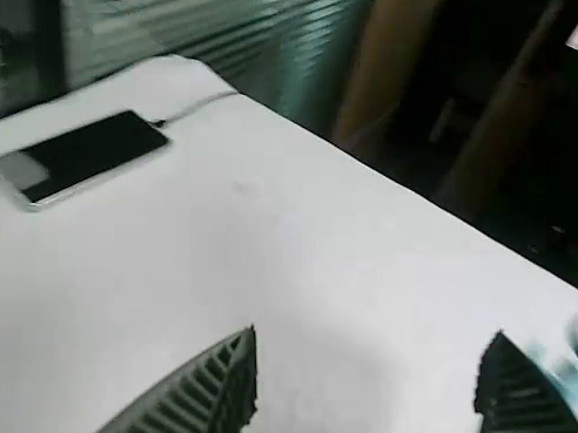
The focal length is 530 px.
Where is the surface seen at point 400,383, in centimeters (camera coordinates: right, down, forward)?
(9.1, 13.6, 43.1)

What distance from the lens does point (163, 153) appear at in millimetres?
585

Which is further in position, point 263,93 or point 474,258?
point 263,93

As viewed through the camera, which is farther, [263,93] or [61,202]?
[263,93]

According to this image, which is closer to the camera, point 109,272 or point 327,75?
point 109,272

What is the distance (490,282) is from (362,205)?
0.510 ft

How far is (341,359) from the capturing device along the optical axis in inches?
16.98

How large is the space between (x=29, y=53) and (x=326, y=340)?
1.546 feet

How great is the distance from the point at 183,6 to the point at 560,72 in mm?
829

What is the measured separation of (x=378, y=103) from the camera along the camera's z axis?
5.019ft

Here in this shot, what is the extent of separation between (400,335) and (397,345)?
0.013 meters

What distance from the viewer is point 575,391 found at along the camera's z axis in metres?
0.471

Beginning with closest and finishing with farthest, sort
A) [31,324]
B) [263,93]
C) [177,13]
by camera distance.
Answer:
[31,324]
[177,13]
[263,93]

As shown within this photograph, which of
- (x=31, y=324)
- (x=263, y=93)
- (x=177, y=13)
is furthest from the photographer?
(x=263, y=93)

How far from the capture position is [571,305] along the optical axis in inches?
21.65

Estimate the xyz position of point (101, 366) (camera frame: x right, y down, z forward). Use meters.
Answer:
(-0.133, 0.107, 0.373)

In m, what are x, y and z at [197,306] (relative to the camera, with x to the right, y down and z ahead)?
(-0.074, 0.074, 0.431)

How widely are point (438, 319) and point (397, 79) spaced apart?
117.6 centimetres

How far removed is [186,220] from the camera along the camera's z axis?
0.515m

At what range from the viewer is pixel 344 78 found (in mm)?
1324

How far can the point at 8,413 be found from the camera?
33.6cm

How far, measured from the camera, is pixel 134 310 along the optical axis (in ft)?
1.356

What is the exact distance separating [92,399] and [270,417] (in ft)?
0.411
